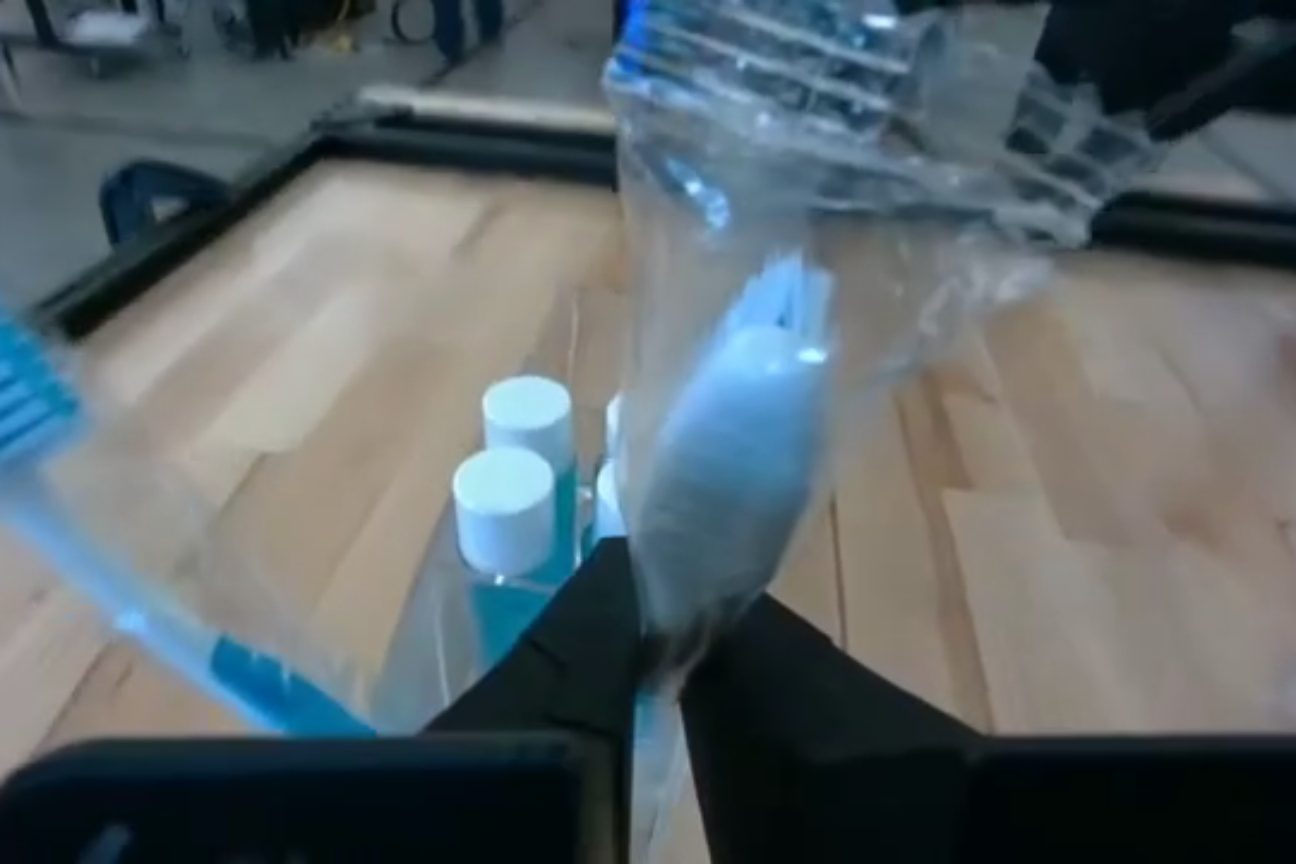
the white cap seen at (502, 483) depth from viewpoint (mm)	170
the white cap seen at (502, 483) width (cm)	2
